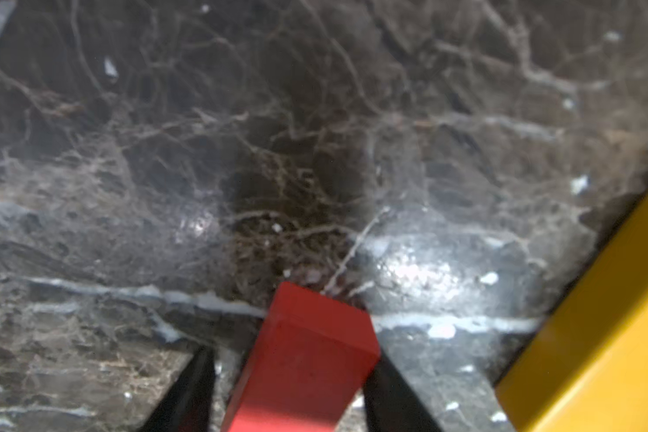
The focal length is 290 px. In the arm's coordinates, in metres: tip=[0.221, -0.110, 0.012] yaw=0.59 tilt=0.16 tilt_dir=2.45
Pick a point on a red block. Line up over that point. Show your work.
Red block: pixel (297, 371)
Where the gripper would land: (283, 356)
Error right in the image ≈ 0.004 m
Error up in the image ≈ 0.009 m (measured in the arm's xy plane; from this camera angle, the point appears below the landing spot)
Image right, in the arm's axes = (cos(yaw), sin(yaw)) = (cos(0.59), sin(0.59)) = (0.831, 0.556)
Image up, in the arm's axes = (-sin(yaw), cos(yaw)) = (-0.556, 0.831)
Move = error right × image right + error up × image up = 0.004 × (0.831, 0.556) + 0.009 × (-0.556, 0.831) = (-0.002, 0.010) m
New position = tip + move = (0.221, -0.110) + (-0.002, 0.010) = (0.219, -0.100) m
Length of the move = √((-0.002)² + 0.010²) = 0.010 m
Lined up already (within 0.02 m)? 0.010 < 0.02, so yes
